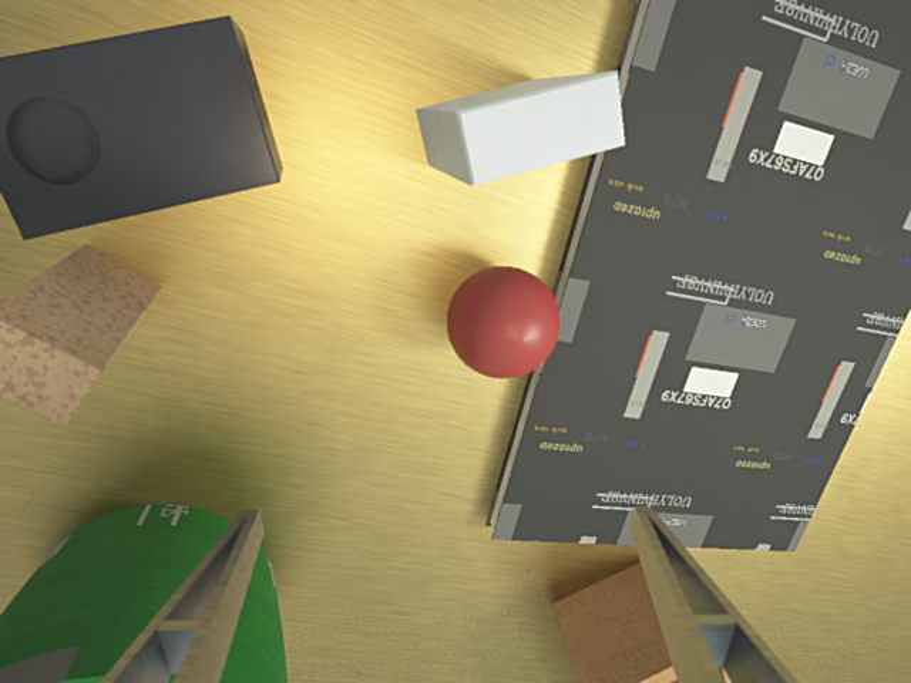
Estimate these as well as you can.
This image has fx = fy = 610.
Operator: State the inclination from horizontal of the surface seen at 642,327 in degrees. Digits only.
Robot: 0
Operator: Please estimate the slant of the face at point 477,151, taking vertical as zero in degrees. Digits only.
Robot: 90
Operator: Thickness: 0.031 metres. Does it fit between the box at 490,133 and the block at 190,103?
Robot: Yep
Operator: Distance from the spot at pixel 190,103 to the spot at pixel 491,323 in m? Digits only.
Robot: 0.104
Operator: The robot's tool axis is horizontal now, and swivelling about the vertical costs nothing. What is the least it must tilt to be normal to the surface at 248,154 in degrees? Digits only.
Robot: 90
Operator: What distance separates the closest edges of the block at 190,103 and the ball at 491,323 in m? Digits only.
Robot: 0.068
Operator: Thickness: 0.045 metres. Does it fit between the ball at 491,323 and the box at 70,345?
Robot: Yep
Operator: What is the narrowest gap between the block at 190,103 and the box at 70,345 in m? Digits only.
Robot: 0.009
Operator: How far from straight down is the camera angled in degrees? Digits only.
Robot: 25
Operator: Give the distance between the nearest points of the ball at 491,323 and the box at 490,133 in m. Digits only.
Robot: 0.036
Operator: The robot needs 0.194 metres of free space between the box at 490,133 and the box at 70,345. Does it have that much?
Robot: Nope
